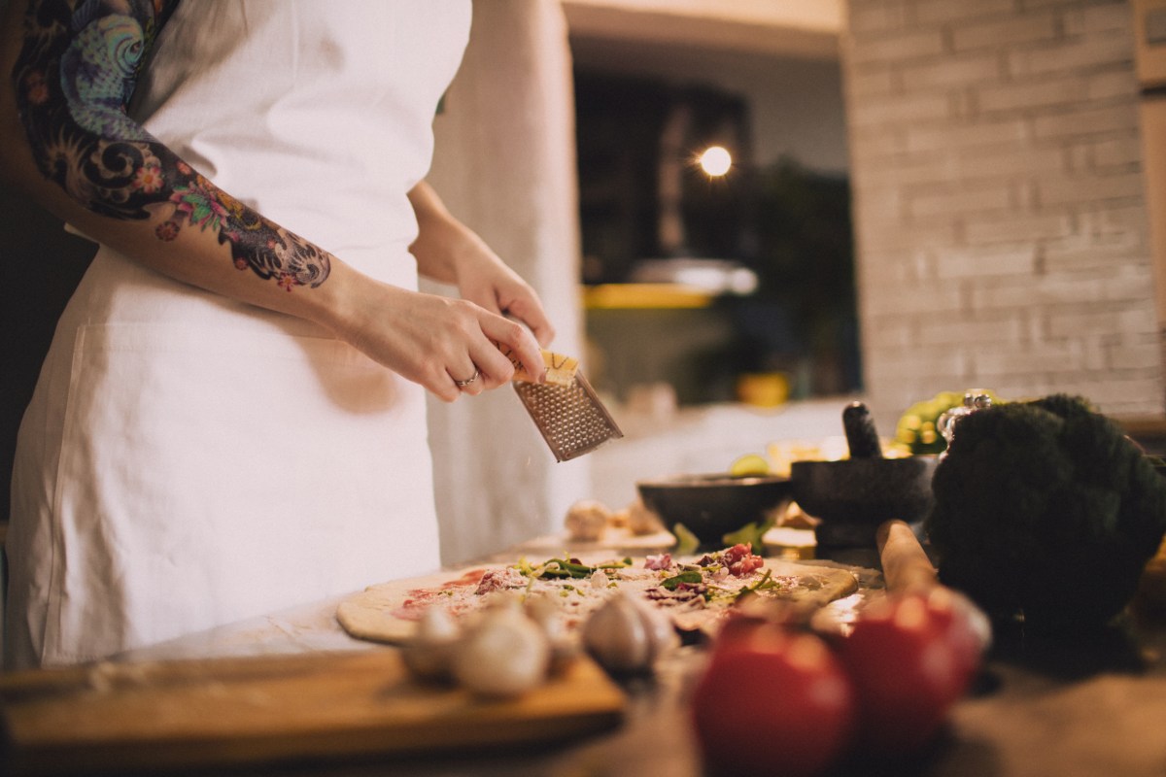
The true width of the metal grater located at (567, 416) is 6.2 centimetres.
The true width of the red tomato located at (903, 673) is 6.9 centimetres.
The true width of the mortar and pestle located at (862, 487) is 11.4 centimetres.
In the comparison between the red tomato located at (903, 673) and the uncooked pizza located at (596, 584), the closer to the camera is the red tomato.
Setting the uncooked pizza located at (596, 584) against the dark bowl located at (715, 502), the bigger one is the uncooked pizza.
